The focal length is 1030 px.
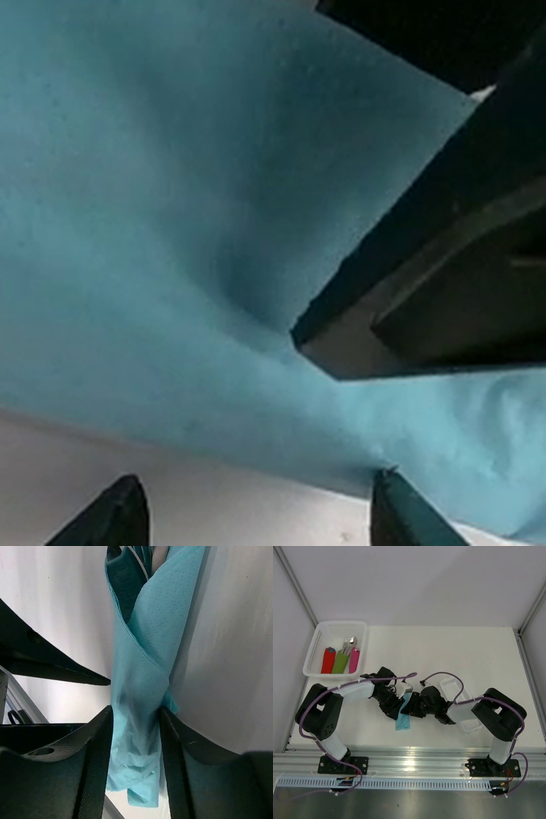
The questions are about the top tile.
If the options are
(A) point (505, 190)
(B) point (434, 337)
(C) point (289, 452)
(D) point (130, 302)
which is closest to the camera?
(A) point (505, 190)

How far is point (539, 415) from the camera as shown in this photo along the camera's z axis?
0.162m

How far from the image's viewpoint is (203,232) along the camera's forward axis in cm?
13.2

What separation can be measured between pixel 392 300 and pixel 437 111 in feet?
0.138

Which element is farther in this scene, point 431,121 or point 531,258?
point 431,121

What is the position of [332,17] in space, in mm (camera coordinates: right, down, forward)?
(7, -31, 130)

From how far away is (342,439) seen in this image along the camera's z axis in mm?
153

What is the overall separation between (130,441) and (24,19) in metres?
0.064

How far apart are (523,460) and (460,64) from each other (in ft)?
0.217

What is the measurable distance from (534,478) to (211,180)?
0.078 metres

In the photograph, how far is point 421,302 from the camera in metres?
0.105

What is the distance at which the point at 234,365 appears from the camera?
140mm

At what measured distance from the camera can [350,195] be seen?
0.458ft

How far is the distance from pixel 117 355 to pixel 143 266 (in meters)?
0.013

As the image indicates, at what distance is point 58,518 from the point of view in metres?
0.150

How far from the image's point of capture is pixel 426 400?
6.10 inches

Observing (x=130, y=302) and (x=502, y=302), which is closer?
(x=502, y=302)

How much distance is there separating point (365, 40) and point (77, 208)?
42mm

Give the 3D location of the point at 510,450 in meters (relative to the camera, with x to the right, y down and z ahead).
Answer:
(0.038, 0.029, 0.163)

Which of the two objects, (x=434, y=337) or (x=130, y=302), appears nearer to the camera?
(x=434, y=337)

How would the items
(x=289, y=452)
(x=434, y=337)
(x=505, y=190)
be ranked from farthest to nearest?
1. (x=289, y=452)
2. (x=434, y=337)
3. (x=505, y=190)

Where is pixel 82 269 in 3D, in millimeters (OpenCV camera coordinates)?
(-23, 0, 124)

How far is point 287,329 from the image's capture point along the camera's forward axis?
144 millimetres
